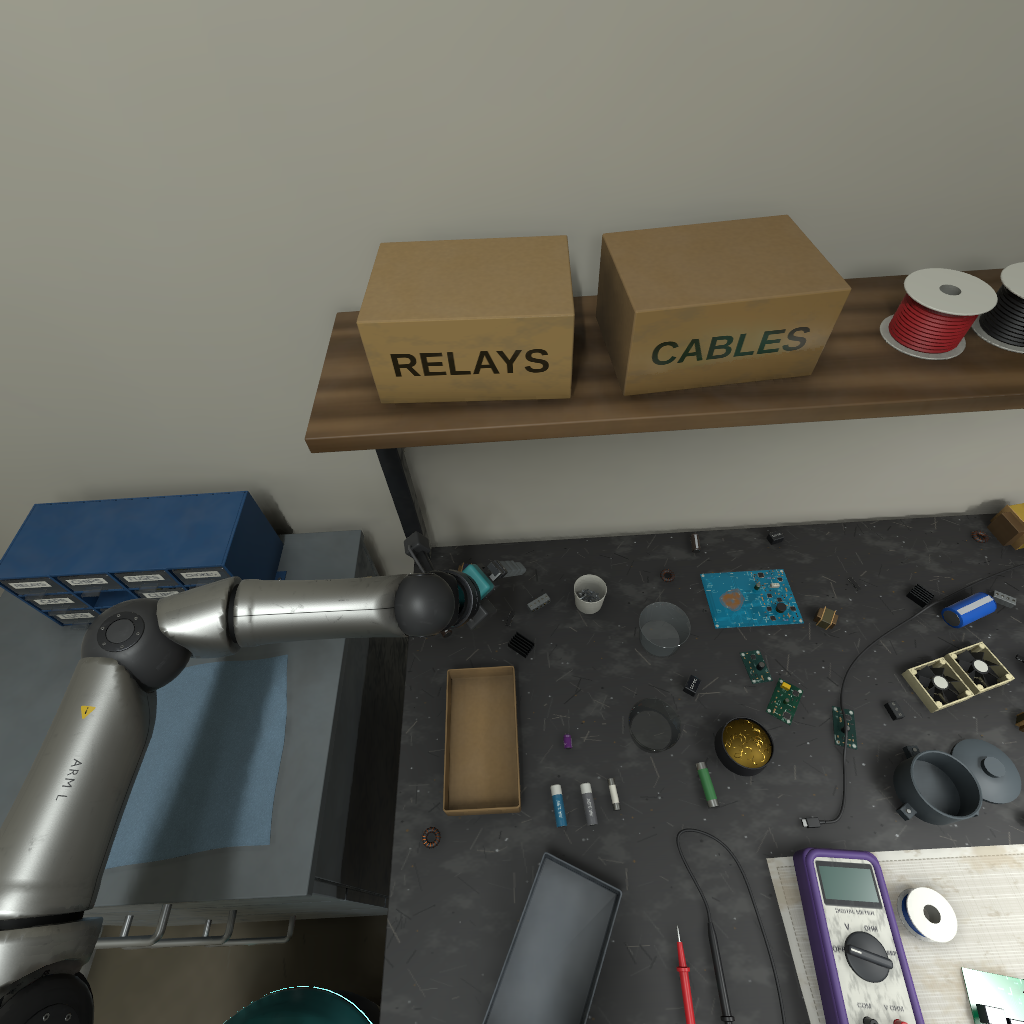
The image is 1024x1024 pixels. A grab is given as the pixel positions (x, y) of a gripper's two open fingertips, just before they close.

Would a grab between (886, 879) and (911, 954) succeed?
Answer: No

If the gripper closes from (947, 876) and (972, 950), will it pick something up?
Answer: No

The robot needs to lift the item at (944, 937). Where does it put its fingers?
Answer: [[908, 878], [938, 953]]

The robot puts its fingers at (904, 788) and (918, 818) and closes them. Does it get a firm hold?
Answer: No

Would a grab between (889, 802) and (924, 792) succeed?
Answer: Yes

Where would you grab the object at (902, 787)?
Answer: [[893, 758], [938, 831]]

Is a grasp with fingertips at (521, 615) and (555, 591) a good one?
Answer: Yes

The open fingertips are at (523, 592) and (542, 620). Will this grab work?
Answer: Yes

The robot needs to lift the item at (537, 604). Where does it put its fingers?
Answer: [[525, 613], [551, 593]]

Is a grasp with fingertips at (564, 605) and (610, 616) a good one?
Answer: Yes

